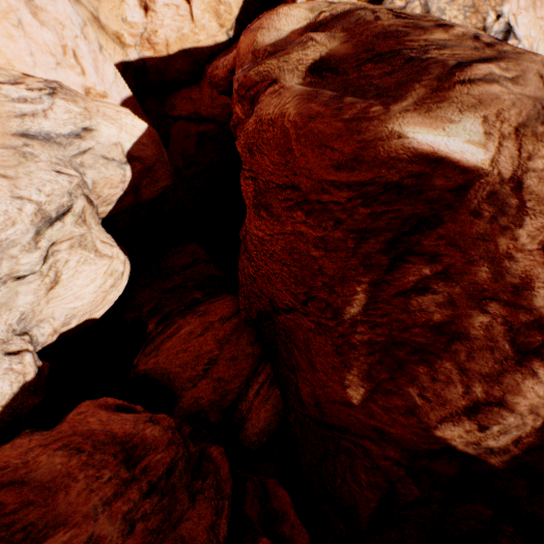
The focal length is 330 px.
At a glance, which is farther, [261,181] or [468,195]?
[261,181]

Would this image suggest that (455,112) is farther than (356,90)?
No

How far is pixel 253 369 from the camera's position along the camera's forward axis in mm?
13180

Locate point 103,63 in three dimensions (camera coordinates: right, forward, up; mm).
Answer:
(-6996, 13276, 8624)

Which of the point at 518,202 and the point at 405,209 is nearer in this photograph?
the point at 518,202

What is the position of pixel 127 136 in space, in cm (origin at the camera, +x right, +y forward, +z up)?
(-456, 1023, 430)

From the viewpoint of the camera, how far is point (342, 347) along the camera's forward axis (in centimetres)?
803

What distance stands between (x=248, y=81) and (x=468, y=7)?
1943 centimetres

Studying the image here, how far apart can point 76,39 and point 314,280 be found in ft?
43.1

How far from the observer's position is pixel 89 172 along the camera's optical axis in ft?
30.9

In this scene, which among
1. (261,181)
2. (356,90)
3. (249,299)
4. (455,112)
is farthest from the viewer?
(249,299)

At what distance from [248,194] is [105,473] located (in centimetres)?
750

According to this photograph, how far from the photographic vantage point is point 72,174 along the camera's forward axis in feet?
27.0

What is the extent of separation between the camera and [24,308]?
779cm

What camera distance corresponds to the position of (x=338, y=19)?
12.5 m

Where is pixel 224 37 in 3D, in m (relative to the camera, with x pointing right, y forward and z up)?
(-3.45, 23.20, 16.85)

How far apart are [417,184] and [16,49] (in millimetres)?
13064

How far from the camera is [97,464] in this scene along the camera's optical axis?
5.81m

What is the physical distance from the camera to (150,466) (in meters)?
6.35

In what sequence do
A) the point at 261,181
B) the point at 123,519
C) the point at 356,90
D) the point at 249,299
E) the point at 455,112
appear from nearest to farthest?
the point at 123,519 → the point at 455,112 → the point at 356,90 → the point at 261,181 → the point at 249,299

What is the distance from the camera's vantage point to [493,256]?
5.99 meters

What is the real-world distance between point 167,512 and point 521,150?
9143 mm

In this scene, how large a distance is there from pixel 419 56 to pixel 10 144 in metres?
10.1
